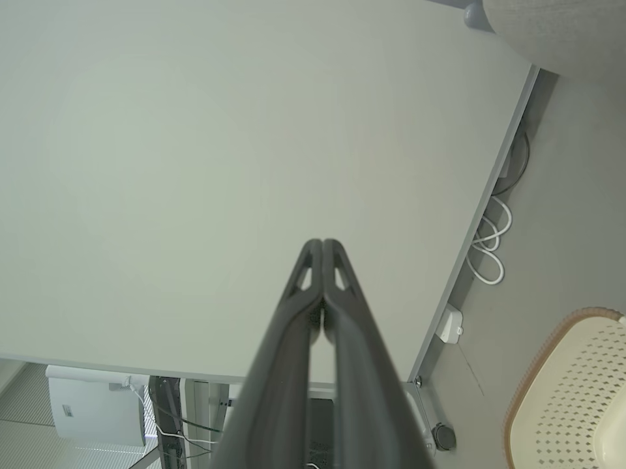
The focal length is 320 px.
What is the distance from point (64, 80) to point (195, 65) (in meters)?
0.24

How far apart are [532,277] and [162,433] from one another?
3.792ft

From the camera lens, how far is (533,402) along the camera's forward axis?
0.42 metres

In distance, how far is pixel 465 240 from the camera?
0.74 m

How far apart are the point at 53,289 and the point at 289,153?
646 mm

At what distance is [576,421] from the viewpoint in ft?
1.41

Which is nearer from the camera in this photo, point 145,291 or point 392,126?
point 392,126

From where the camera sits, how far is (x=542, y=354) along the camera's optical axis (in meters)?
0.39

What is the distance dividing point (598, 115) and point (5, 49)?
102.8cm

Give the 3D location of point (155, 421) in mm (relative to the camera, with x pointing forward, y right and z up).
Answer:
(1005, -495, -588)

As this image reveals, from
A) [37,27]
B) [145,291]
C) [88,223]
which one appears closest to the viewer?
[37,27]

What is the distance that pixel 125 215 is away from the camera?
0.68 meters

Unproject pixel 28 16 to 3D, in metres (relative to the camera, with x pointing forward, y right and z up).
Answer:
(0.514, -0.475, 0.364)

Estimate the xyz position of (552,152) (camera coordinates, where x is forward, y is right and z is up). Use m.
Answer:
(0.602, 0.476, 0.163)

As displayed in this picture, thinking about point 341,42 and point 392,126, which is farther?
point 392,126

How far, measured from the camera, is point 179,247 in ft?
2.37

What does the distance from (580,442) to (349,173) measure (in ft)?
1.91

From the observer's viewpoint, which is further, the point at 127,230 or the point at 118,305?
the point at 118,305

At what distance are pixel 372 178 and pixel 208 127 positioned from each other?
336 millimetres

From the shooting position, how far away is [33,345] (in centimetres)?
83.2

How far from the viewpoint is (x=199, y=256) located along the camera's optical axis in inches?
28.92

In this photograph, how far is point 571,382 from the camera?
1.332 feet

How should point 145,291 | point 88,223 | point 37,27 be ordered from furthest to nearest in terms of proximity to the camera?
1. point 145,291
2. point 88,223
3. point 37,27
